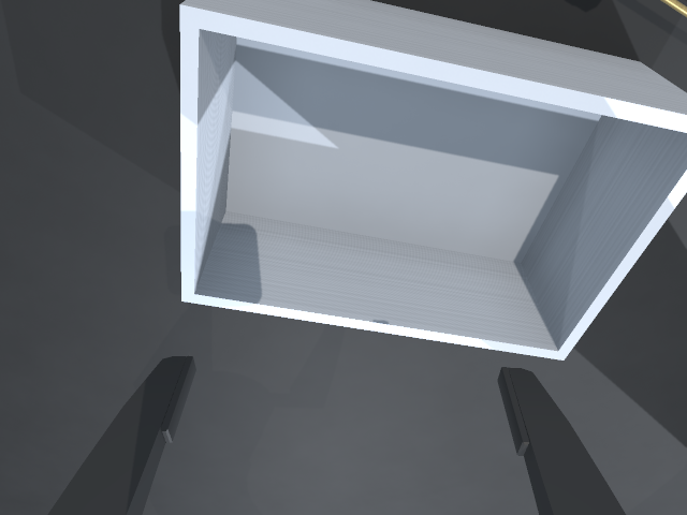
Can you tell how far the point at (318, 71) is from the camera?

251 millimeters

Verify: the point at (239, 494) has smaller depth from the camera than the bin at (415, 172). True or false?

false

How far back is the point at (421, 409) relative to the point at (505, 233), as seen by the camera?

121 millimeters

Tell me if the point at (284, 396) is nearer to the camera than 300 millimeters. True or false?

false

